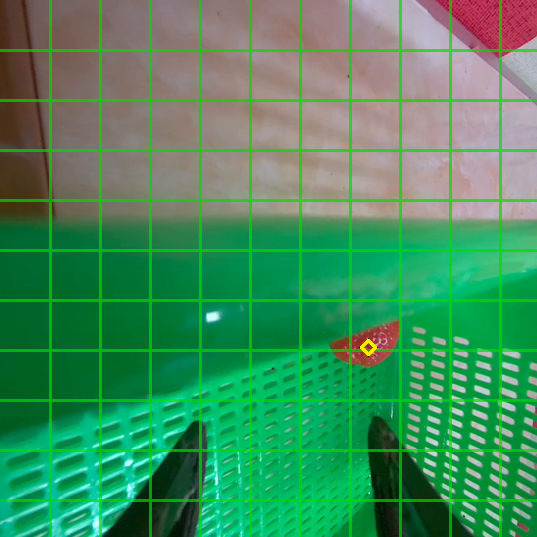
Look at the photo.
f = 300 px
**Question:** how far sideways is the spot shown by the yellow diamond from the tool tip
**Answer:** Close to 4.2 cm right.

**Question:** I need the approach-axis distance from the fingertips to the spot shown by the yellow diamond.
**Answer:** 5.3 cm in the pointing direction.

